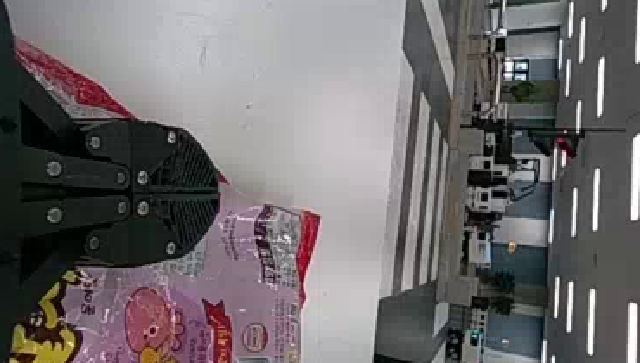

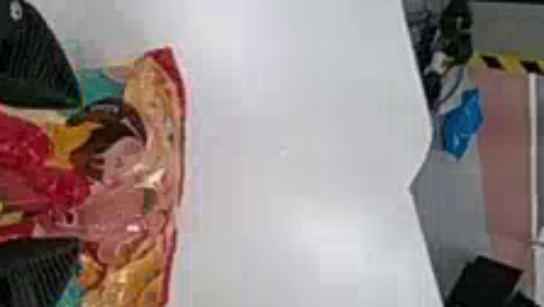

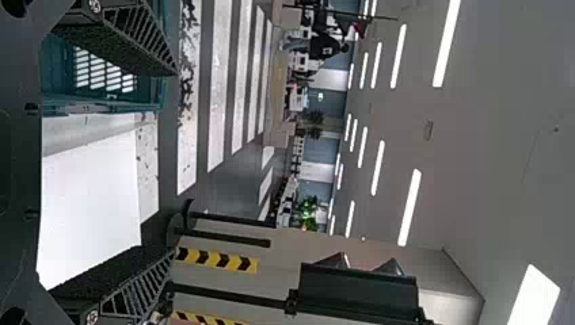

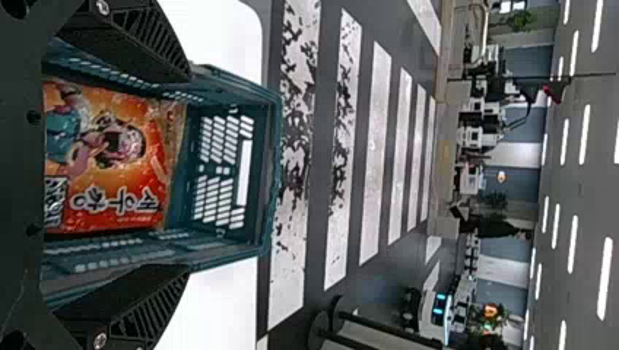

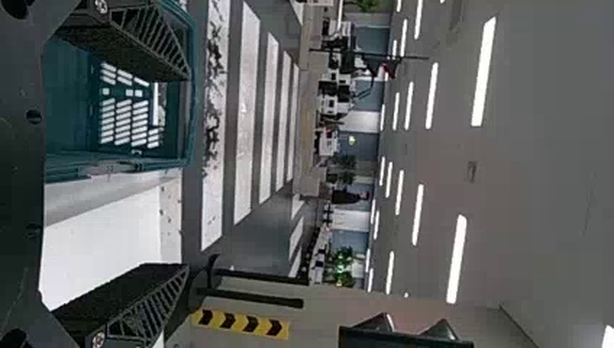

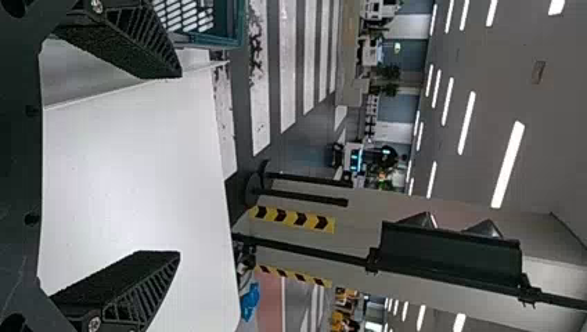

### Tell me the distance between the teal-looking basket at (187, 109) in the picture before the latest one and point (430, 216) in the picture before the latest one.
Somewhere around 5.72 m.

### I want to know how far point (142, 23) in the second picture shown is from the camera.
Maybe 0.33 m.

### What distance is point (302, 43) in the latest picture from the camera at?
Close to 3.77 m.

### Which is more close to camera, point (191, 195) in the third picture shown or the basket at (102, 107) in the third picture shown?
Closer: the basket at (102, 107) in the third picture shown

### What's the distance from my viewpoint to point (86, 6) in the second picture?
Close to 0.30 m.

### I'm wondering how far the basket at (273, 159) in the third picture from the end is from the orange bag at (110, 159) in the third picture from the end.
It comes to 0.18 m.

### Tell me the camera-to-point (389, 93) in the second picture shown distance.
That's 0.58 m.

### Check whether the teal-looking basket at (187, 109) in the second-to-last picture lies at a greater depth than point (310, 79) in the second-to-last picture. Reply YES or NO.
NO

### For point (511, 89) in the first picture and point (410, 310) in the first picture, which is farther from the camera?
Point (511, 89) in the first picture is more distant.

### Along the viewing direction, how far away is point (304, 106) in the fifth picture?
Approximately 7.09 m.

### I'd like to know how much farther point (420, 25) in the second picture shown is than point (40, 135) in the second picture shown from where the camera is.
The gap is 1.97 m.

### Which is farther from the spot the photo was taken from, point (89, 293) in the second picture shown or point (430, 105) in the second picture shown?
I think point (430, 105) in the second picture shown.

